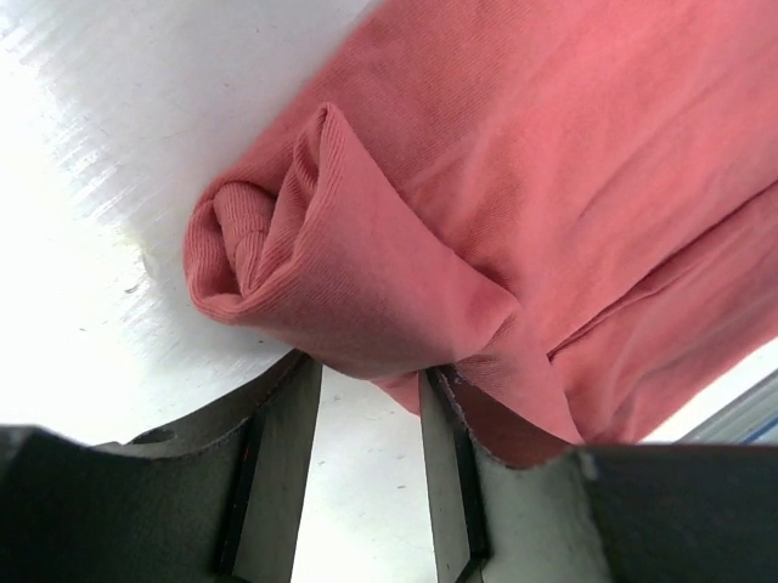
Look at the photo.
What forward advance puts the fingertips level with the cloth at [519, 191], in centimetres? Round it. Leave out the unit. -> 3
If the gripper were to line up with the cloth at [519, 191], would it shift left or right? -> right
